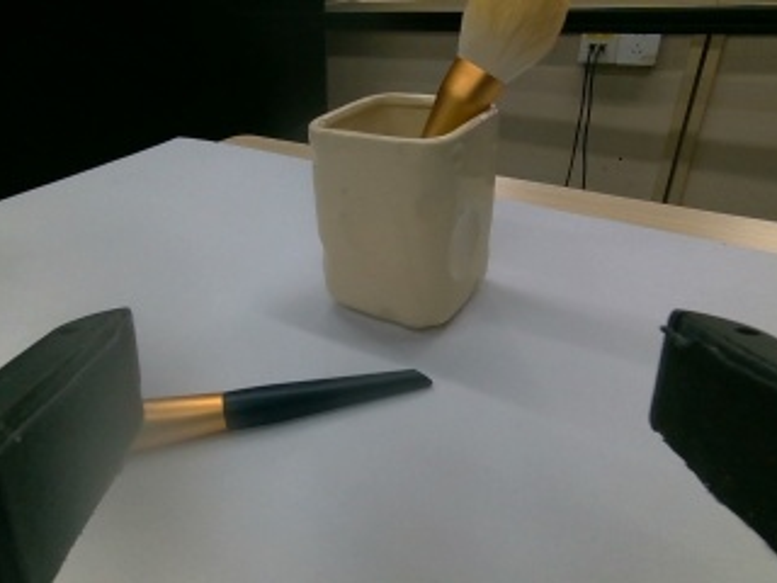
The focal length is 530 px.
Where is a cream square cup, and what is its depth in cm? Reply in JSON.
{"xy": [401, 183], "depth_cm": 24.5}
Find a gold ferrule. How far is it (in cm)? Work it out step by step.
Location: (180, 419)
Endpoints: (174, 399), (179, 440)
Span in pixels = √((179 − 174)² + (440 − 399)²) = 41 px
True span ≈ 1.8 cm
Depth = focal length × true span / span in pixels = 530 × 1.8 / 41 = 23.3 cm
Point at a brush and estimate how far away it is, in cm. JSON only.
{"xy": [508, 27], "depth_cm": 24.1}
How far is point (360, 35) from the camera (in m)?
1.617
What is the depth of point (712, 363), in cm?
7.6
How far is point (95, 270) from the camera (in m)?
0.384
